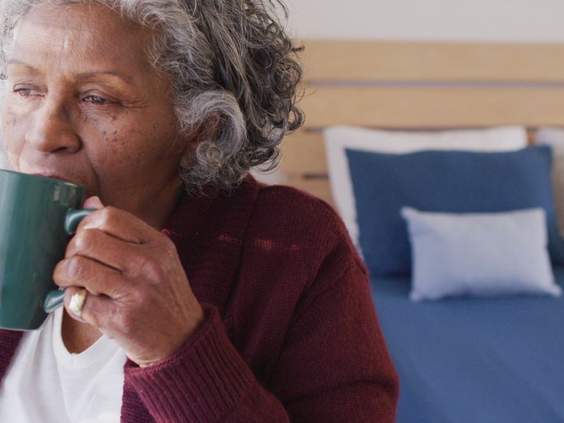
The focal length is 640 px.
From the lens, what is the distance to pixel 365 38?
265 cm

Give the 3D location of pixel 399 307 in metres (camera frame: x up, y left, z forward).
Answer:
(-0.30, -0.37, 2.02)

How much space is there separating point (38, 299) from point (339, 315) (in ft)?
1.41

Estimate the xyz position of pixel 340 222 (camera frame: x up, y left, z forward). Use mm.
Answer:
(-17, -92, 1010)

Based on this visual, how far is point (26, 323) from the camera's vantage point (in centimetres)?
58

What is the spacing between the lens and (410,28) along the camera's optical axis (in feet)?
8.82

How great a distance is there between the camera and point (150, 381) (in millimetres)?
645

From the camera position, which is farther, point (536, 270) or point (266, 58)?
point (536, 270)

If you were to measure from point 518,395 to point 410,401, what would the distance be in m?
0.25

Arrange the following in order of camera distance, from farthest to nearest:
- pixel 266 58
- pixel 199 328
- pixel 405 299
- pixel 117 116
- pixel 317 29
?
pixel 317 29, pixel 405 299, pixel 266 58, pixel 117 116, pixel 199 328

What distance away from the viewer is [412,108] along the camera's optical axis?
8.86 feet

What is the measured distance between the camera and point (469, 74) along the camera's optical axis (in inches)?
108

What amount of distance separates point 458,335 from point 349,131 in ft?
3.18

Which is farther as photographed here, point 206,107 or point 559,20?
point 559,20

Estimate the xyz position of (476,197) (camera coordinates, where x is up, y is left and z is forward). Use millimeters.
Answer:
(51, -688, 2313)

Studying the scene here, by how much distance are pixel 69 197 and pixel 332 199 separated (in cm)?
212

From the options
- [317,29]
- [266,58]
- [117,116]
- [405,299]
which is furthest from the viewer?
[317,29]

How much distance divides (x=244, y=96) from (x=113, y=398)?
18.4 inches

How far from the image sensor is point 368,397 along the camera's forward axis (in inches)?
33.1

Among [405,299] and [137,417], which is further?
[405,299]

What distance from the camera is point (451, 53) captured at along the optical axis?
2.70 metres

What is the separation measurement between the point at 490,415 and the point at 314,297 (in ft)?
2.48

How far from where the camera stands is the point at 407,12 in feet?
8.75
